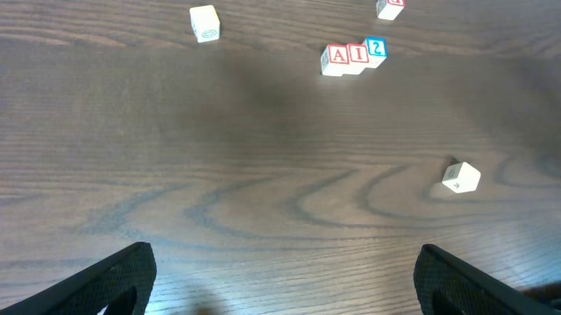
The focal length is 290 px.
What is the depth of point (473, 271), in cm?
7.2
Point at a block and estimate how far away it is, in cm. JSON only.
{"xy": [205, 22], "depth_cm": 35.3}
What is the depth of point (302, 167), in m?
0.367
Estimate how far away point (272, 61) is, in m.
0.394
